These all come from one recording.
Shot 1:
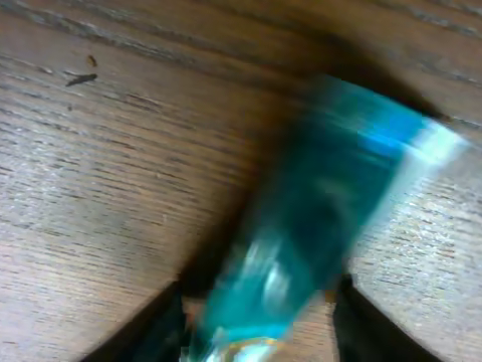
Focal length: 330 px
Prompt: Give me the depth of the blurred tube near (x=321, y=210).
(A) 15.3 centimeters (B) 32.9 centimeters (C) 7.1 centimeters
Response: C

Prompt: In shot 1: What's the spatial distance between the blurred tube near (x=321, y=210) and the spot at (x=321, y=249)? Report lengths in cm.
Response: 1.2 centimeters

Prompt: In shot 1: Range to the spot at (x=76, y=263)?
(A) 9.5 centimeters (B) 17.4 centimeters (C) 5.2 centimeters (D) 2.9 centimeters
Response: A

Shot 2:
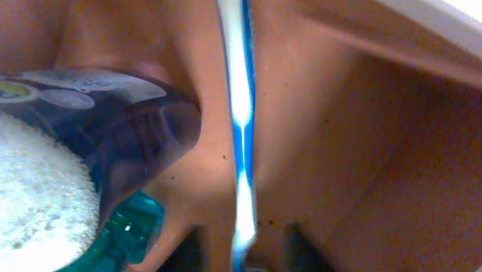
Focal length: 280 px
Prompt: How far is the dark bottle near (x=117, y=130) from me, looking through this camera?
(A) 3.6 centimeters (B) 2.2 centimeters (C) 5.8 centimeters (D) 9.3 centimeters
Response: D

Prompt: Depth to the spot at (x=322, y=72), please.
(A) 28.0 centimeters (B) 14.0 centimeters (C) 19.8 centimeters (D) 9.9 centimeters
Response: B

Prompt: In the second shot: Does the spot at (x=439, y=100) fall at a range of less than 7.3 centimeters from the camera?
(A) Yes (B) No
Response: B

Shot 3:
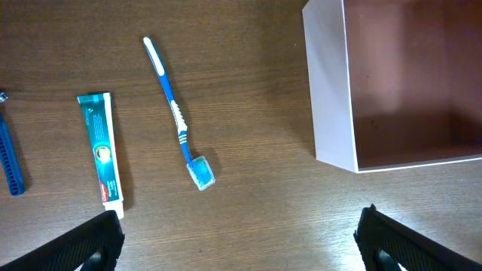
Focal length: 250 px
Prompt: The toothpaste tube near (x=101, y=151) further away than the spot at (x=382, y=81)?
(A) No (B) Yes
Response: A

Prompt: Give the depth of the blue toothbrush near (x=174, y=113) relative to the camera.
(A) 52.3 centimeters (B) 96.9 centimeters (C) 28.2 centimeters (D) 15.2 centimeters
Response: C

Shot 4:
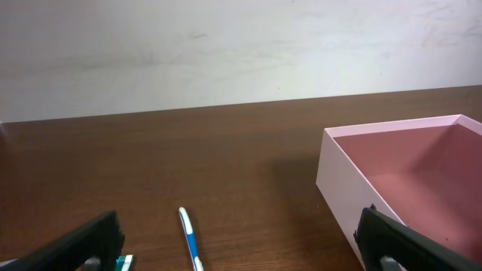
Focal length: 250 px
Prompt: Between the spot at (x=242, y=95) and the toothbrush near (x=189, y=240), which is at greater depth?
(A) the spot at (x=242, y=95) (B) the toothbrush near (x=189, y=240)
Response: A

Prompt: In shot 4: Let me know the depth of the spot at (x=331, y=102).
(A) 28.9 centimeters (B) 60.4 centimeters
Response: B

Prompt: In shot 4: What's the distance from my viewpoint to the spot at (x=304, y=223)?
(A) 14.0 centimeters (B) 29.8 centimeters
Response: B

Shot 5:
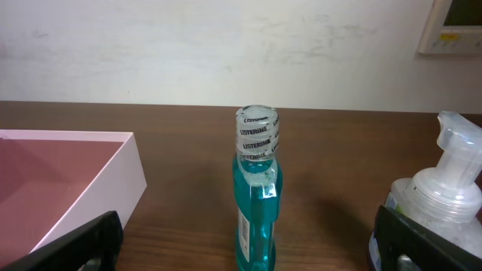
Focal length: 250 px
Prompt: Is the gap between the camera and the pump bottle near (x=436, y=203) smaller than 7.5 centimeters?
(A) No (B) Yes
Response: A

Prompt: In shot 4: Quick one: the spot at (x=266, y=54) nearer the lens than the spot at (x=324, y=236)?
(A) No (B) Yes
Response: A

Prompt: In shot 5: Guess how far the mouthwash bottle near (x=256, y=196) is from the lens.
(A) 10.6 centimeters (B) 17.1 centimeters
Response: B

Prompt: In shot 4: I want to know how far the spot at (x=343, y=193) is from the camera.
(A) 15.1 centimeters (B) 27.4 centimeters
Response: B

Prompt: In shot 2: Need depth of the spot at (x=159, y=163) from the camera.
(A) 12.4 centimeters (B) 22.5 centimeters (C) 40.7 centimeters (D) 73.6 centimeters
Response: A

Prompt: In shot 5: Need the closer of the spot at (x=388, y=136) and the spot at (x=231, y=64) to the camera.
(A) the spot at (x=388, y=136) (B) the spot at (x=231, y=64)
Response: A

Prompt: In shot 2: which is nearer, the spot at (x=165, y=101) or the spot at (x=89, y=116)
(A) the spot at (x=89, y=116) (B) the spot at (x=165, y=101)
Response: A

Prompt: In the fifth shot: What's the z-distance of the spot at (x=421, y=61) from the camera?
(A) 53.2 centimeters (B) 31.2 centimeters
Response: A

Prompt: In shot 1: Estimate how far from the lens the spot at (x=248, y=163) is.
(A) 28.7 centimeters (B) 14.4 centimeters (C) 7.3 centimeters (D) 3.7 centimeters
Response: C

